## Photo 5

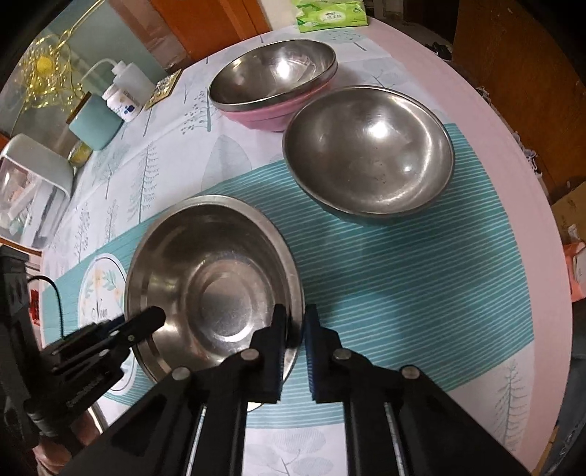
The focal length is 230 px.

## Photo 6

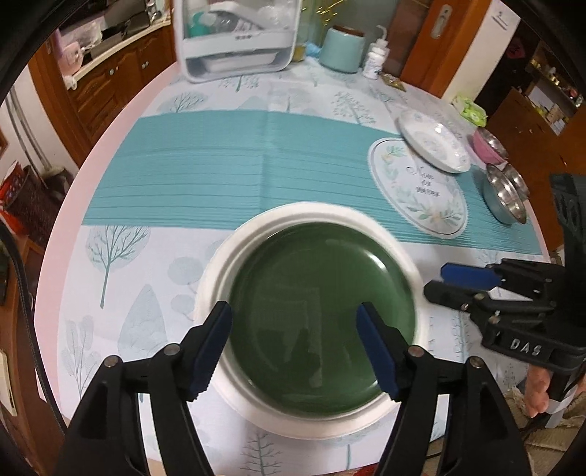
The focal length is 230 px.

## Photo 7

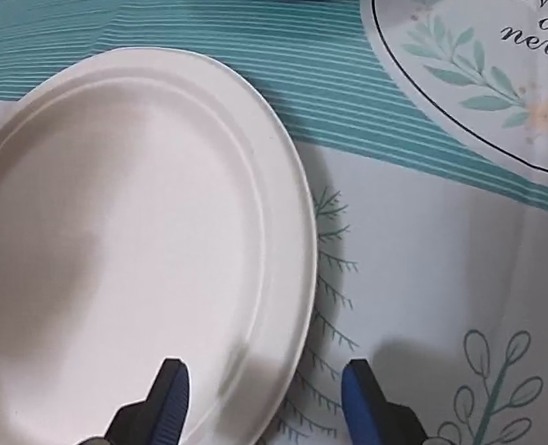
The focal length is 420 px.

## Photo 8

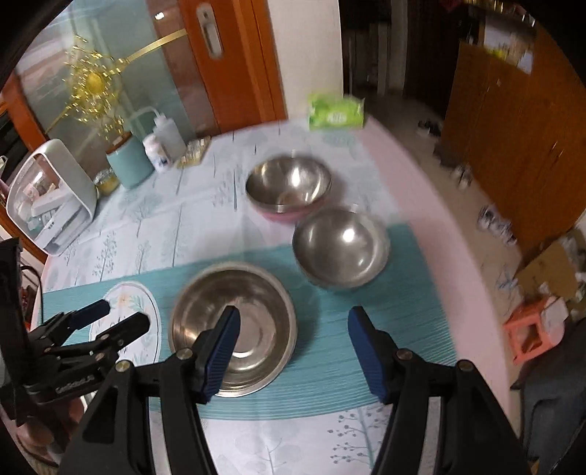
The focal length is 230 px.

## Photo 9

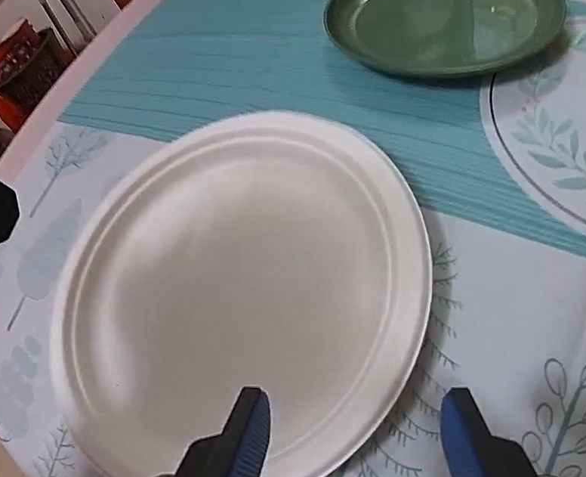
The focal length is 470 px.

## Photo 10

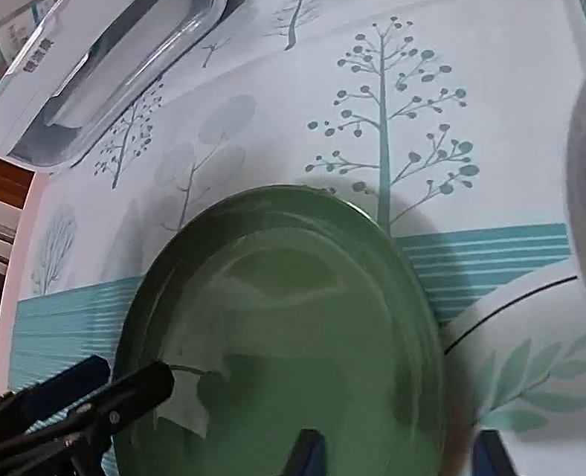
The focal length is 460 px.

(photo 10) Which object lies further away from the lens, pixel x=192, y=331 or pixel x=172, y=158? pixel x=172, y=158
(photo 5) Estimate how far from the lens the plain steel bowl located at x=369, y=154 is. 14.5 centimeters
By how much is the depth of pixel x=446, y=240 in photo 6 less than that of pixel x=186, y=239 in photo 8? 8.5 centimeters
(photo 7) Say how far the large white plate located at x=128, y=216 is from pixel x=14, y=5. 30.2 centimeters
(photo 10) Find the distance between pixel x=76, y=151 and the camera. 39.3 centimeters
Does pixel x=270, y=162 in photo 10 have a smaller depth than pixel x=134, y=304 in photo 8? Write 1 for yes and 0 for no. 1
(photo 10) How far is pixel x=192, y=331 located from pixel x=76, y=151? 27.1 centimeters
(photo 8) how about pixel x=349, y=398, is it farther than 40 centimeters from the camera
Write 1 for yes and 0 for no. 0
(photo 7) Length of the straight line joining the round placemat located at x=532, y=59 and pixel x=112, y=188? 21.3 centimeters
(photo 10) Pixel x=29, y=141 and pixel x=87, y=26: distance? 13.2 centimeters
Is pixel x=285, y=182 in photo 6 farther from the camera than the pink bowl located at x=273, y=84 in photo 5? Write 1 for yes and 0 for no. 1
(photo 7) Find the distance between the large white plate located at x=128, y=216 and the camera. 17.9 centimeters
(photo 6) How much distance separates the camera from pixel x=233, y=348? 16.9 centimeters
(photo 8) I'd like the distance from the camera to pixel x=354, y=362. 22.9 centimeters
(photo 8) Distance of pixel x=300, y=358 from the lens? 23.9 centimeters
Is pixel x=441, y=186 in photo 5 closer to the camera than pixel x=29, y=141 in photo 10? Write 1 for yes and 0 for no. 1
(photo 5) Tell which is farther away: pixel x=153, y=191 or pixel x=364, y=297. pixel x=153, y=191
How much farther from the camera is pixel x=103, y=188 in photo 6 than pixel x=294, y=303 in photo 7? 9.2 centimeters
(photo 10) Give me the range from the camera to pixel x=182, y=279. 22.2 centimeters
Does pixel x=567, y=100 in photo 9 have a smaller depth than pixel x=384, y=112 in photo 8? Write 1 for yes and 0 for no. 1
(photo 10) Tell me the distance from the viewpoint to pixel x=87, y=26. 28.1 centimeters
